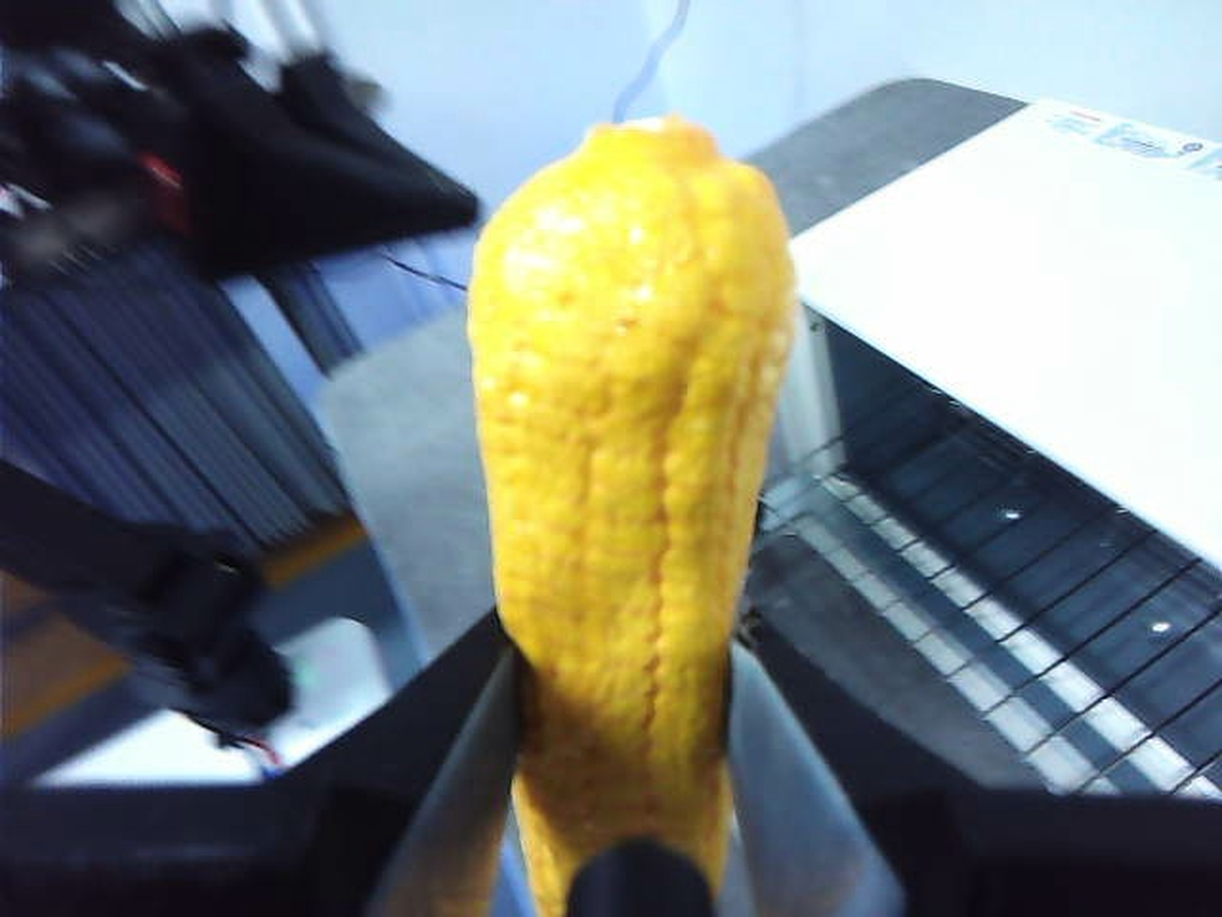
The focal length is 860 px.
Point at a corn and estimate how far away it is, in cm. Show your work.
Position in the image: (632, 495)
Opposite edges: (614, 127), (683, 852)
Size in the image = sqrt((683 - 614)**2 + (852 - 127)**2) = 728 px
True size ~ 7.8 cm
Depth = focal length * true size / size in the image = 860 * 7.8 / 728 = 9.2 cm
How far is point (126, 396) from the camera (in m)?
1.399
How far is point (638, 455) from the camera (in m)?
0.093
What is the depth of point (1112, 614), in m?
0.475
